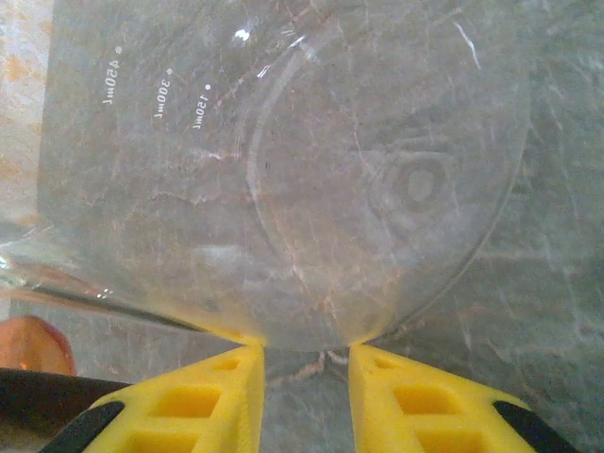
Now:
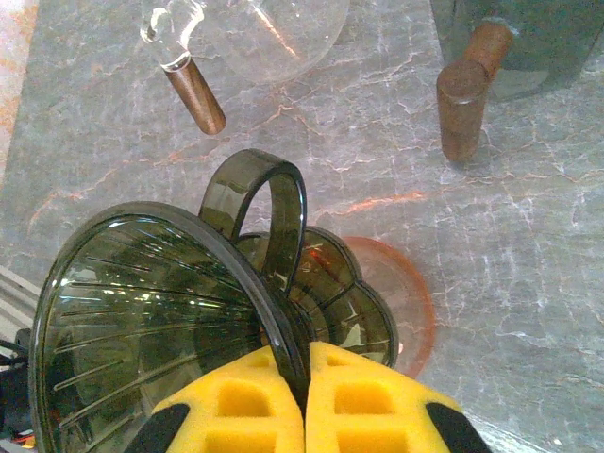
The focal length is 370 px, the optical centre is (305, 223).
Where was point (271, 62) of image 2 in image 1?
[296, 230]
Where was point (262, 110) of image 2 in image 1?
[285, 345]
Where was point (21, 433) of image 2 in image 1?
out of view
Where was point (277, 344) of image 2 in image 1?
moved
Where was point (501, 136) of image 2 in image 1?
out of view
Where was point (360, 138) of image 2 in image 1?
out of view
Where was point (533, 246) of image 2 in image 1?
out of view
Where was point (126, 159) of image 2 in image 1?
[98, 358]
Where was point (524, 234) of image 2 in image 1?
out of view
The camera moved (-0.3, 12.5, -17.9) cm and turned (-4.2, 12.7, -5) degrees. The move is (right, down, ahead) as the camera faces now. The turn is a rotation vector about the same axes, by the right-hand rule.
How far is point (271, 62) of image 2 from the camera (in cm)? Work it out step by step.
Same point in image 1: (296, 230)
Lens distortion: small
Corrected for the turn = (296, 230) rotated by (4.2, -12.7, 5) degrees = (213, 198)
Disparity in y = 198 - 62 = 136 px
Pixels from centre = 198 - 223 = -25 px
Depth = (focal length · move down - pixels from centre · move ahead) / disparity = (370 · 12.5 - (-25) · (-17.9)) / 136 = (4625 - 447.5) / 136 = 4177.5 / 136 = 30.7 cm
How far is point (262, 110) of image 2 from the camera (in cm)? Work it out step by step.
Same point in image 1: (285, 345)
Lens distortion: small
Corrected for the turn = (285, 345) rotated by (4.2, -12.7, 5) degrees = (192, 314)
Disparity in y = 314 - 110 = 204 px
Pixels from centre = 314 - 223 = 91 px
Depth = (focal length · move down - pixels from centre · move ahead) / disparity = (370 · 12.5 - 91 · (-17.9)) / 204 = (4625 - (-1628.9)) / 204 = 6253.9 / 204 = 30.7 cm
